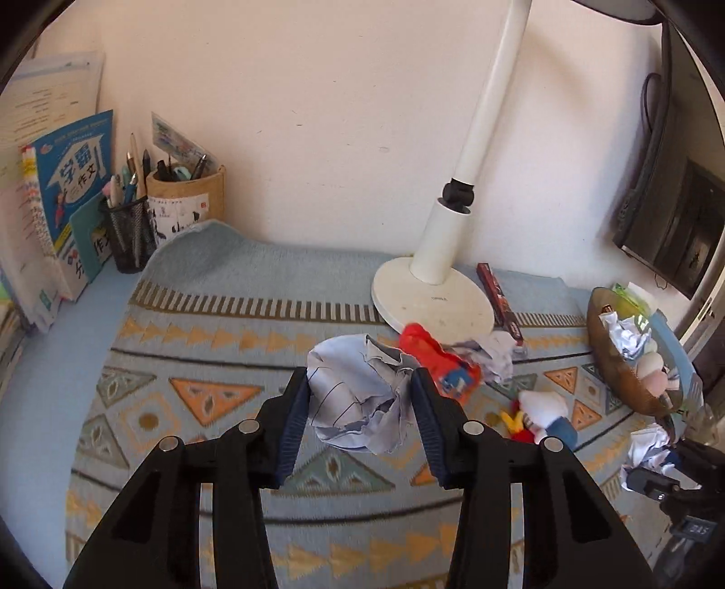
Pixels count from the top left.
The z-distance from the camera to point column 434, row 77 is 234 mm.
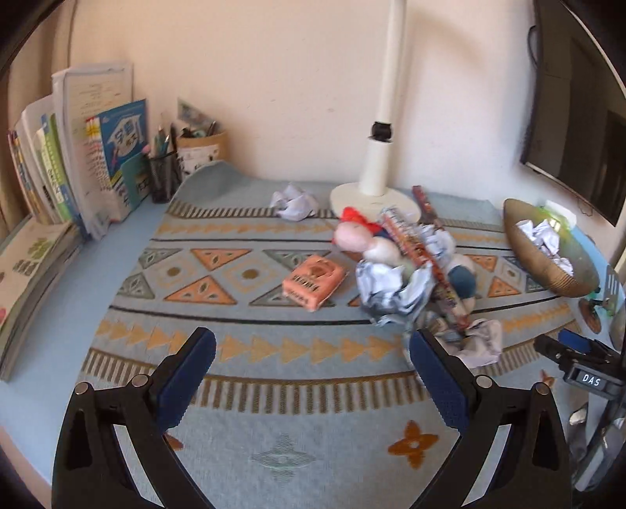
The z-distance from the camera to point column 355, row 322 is 226 mm.
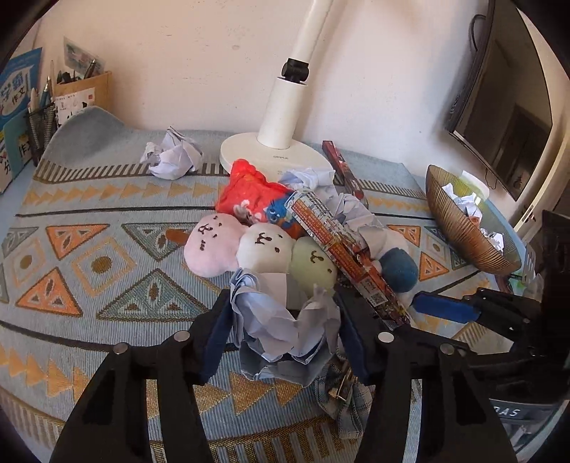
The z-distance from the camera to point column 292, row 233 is 176 mm.
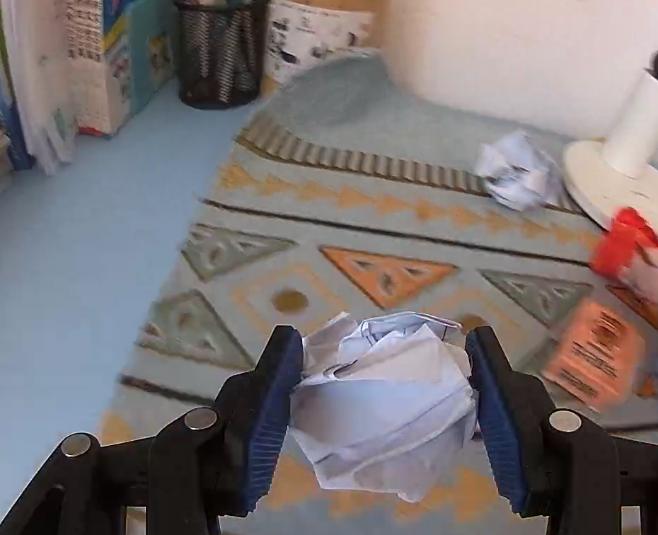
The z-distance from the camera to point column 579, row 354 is 189 mm.
